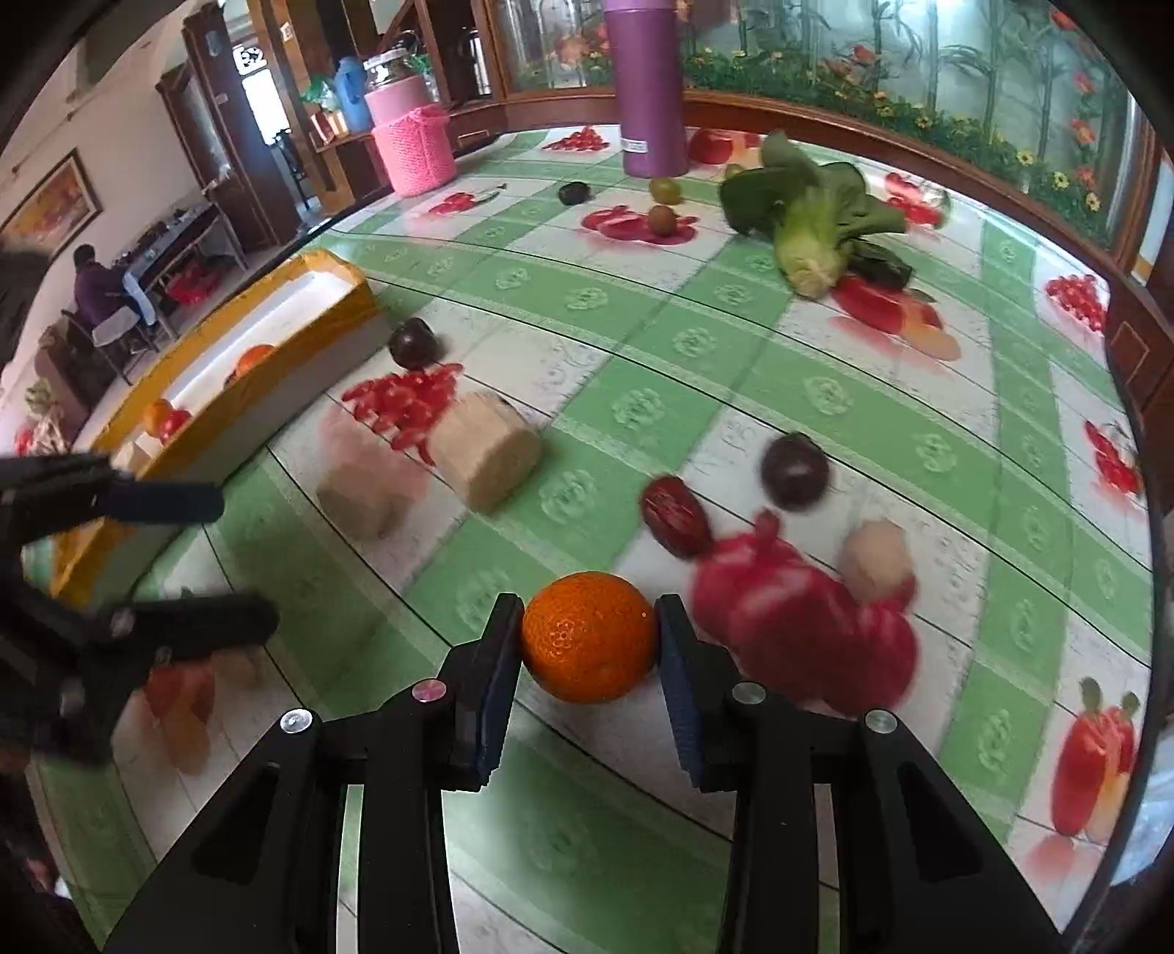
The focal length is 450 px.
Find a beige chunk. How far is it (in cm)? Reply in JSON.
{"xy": [483, 445], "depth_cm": 14.4}
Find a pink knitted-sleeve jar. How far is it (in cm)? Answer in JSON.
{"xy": [413, 144], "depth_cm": 35.1}
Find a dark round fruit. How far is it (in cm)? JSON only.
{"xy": [797, 472], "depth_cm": 14.0}
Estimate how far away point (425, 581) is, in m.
0.16
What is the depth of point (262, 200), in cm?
233.4
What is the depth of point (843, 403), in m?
0.18
